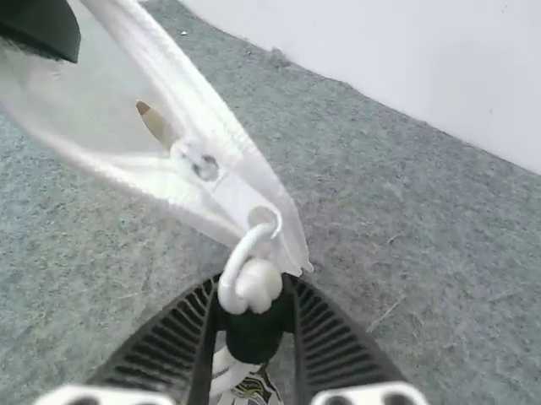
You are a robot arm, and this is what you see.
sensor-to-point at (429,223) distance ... 30.4 centimeters.
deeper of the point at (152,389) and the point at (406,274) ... The point at (406,274).
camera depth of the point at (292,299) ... 11.4 centimeters.
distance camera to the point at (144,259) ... 27.0 centimeters.
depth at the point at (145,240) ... 28.1 centimeters.
